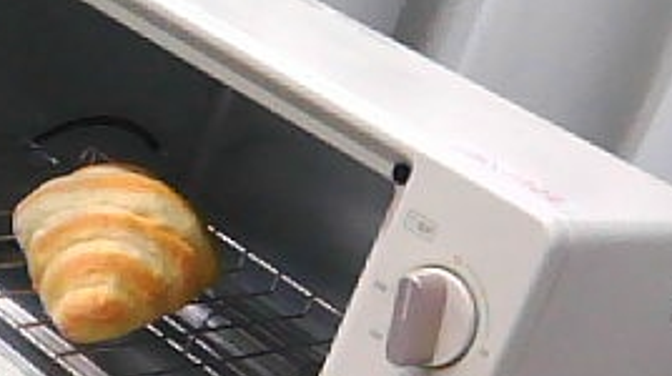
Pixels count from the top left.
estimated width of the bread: 70 mm.
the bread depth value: 486 mm.
